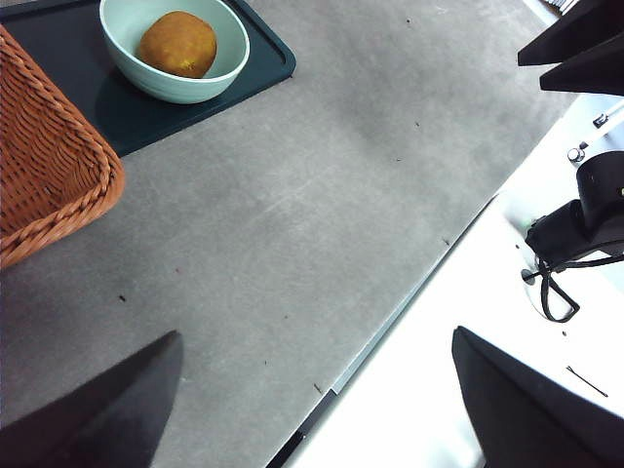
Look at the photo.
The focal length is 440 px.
The spot at (314, 410) is at a depth of 33.5 cm.
In camera coordinates, the spot at (294, 428) has a depth of 32.2 cm.
From the look of it, the spot at (485, 373) is 10.0 cm from the camera.
Between the spot at (475, 276) and the spot at (82, 329), the one lying at greater depth is the spot at (475, 276).
The spot at (55, 318) sits 29.1 cm from the camera.
Along the camera's viewing axis, the spot at (208, 99) is 42.1 cm out.
